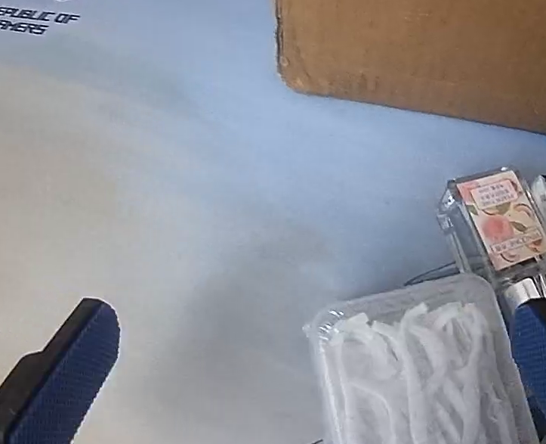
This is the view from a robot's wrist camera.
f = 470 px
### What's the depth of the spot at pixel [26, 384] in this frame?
~7.6 cm.

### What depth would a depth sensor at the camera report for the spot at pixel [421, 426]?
~11.7 cm.

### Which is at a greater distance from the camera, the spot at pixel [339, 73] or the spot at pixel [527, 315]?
The spot at pixel [339, 73].

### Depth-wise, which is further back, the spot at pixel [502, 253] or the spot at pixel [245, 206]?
The spot at pixel [245, 206].

